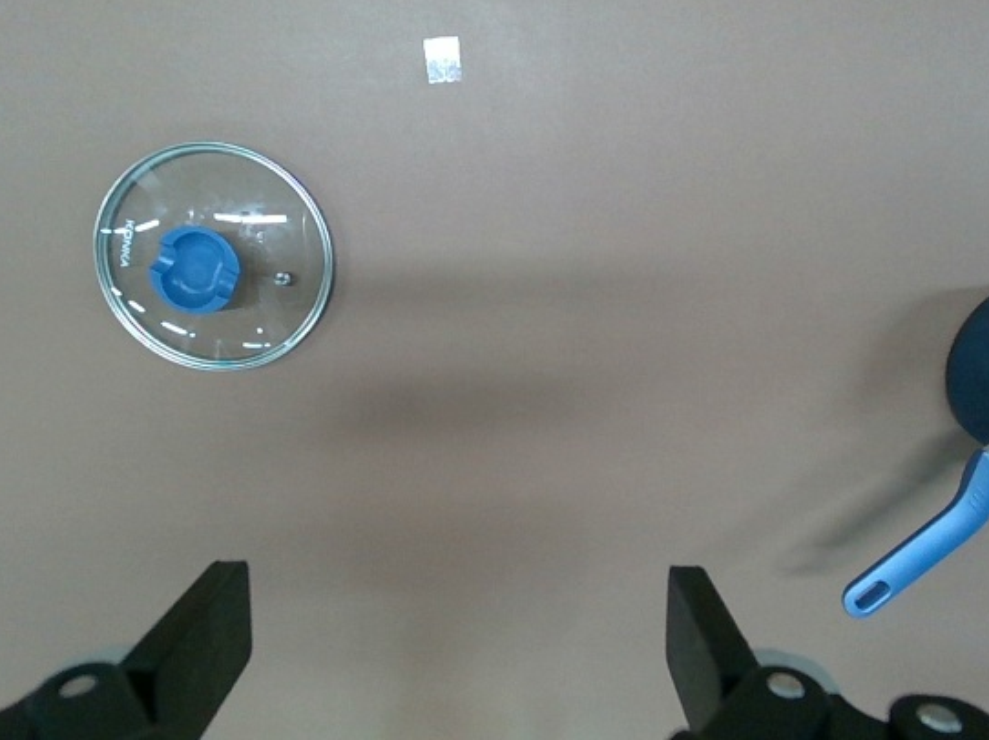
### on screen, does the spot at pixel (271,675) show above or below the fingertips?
below

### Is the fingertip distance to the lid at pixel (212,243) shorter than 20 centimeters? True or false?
false

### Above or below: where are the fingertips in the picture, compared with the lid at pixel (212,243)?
below

